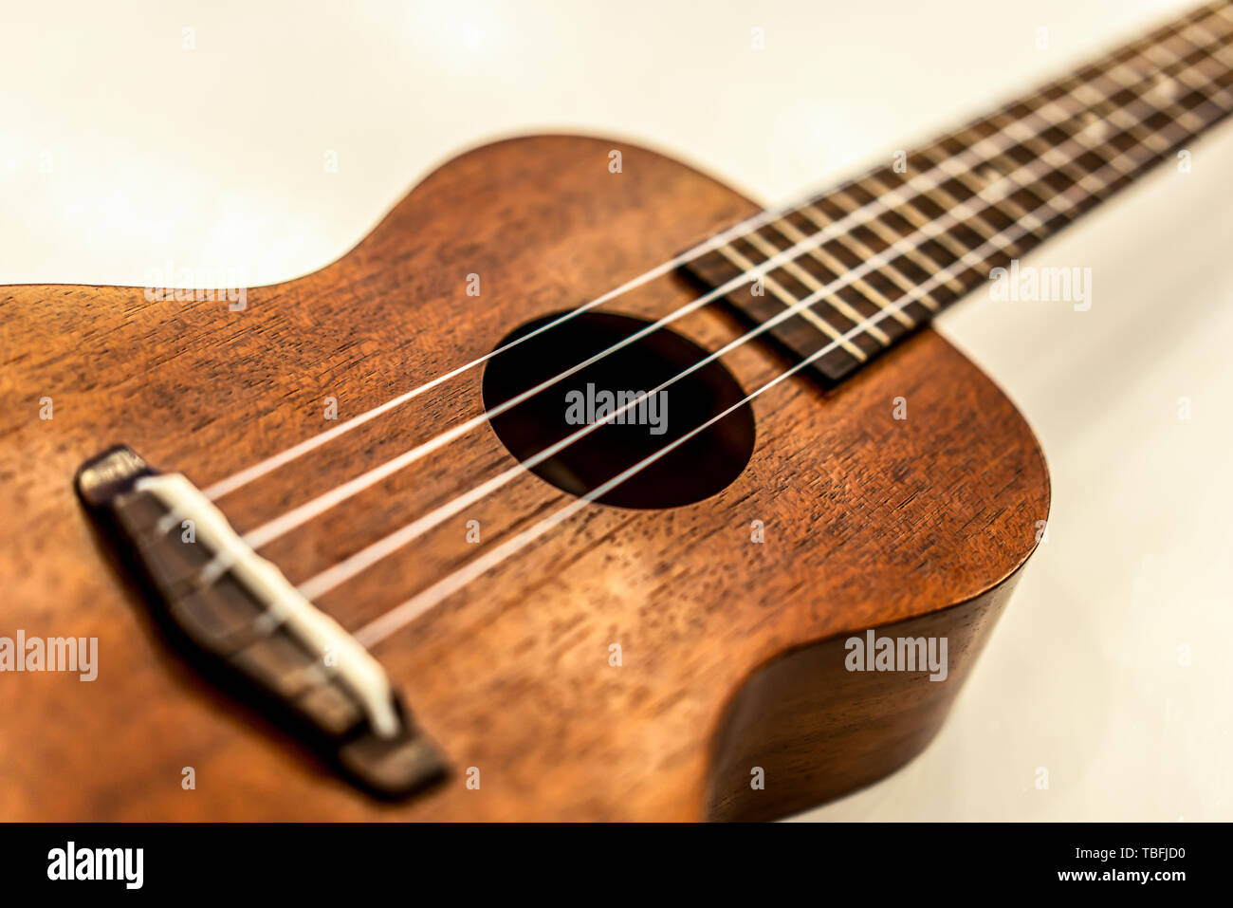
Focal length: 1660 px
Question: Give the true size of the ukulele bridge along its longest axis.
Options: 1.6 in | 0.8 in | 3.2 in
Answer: 3.2 in

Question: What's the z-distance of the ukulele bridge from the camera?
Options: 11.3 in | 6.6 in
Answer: 11.3 in

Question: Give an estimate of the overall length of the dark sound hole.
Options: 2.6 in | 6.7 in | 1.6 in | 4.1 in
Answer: 2.6 in

